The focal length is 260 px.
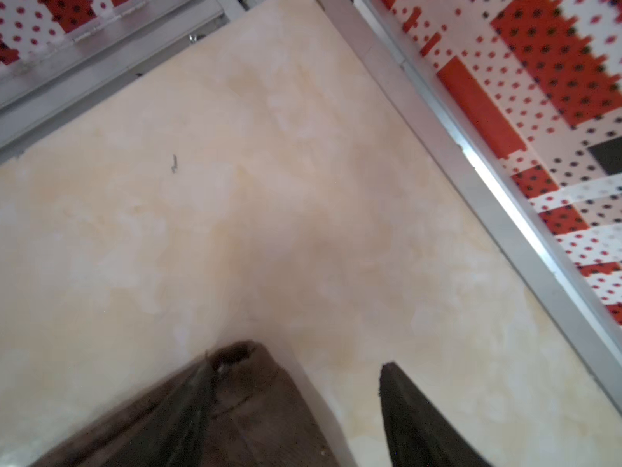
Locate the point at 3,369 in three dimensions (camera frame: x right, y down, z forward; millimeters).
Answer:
(-105, 43, 82)

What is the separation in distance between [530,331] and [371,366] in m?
0.09

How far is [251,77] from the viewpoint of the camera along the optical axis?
119mm

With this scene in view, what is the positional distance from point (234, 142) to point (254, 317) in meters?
0.07

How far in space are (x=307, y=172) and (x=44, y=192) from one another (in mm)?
103

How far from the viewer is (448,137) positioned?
0.17 meters

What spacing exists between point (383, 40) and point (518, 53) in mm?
72

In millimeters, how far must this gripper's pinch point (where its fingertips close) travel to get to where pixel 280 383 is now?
15

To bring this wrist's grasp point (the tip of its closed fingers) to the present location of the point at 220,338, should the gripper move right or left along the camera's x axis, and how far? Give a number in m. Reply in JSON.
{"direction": "left", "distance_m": 0.030}

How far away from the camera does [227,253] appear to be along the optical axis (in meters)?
0.11

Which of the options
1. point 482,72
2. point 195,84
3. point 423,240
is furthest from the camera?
point 482,72

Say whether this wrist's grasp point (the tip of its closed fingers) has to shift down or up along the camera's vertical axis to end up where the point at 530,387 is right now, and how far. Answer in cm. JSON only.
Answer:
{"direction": "down", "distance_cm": 2.5}

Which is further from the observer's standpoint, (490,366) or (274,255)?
(490,366)

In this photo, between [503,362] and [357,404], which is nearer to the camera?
[357,404]

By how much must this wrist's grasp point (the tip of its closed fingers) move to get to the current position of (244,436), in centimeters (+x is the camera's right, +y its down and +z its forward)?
(-2.0, 2.4, 0.5)

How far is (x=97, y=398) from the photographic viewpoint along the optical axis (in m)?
0.09

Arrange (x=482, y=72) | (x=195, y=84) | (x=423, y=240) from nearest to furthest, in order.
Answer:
(x=195, y=84)
(x=423, y=240)
(x=482, y=72)

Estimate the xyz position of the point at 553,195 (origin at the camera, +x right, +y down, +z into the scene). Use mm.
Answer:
(153, -22, 177)

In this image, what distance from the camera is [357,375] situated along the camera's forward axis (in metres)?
0.12

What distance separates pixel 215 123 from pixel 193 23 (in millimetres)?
68

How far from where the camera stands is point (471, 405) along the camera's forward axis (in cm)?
13.3

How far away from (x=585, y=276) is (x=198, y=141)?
0.860 feet

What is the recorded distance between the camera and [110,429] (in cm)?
8.9

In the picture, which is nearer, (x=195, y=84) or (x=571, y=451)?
(x=195, y=84)

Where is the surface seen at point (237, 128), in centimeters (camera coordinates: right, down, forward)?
(-3.3, -4.4, 11.4)

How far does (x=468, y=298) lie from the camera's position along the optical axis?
139 millimetres

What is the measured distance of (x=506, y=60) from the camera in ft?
0.48
